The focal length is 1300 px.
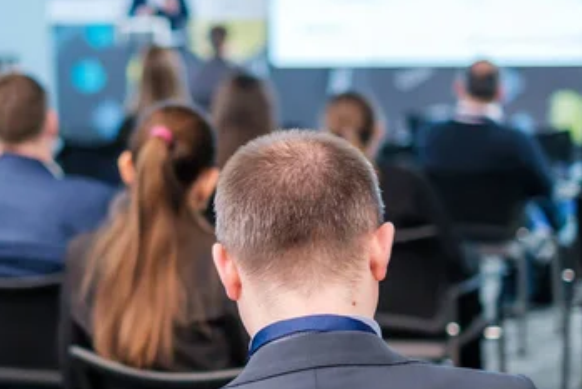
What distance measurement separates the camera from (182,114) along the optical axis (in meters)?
3.22

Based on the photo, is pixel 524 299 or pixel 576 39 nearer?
pixel 524 299

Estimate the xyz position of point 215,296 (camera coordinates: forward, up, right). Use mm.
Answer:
(3000, -235, -173)

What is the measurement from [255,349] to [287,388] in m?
0.10

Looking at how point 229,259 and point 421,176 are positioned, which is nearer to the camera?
point 229,259

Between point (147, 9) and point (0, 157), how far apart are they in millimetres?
6806

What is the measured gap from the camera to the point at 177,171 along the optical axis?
3130mm

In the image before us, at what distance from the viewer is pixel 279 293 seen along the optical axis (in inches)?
59.5

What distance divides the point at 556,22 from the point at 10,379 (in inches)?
289

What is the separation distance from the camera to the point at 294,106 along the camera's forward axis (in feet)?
36.6

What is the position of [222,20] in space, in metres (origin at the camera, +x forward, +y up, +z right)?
(11.32, 1.51, -0.59)

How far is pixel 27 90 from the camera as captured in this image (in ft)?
12.8

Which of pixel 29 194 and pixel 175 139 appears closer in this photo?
pixel 175 139

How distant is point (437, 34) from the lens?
34.6ft

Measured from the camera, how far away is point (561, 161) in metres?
7.39

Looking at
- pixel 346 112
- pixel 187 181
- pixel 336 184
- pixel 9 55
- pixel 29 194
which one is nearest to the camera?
pixel 336 184

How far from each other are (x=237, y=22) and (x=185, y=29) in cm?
47

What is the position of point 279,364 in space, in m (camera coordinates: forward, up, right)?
(1.45, -0.19, -0.01)

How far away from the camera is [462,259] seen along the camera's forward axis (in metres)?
4.43

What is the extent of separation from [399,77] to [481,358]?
583cm

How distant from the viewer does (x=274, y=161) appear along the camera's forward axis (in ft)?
5.17

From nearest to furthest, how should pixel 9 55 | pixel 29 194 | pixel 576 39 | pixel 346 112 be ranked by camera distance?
pixel 29 194 < pixel 346 112 < pixel 576 39 < pixel 9 55

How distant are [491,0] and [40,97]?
6909mm
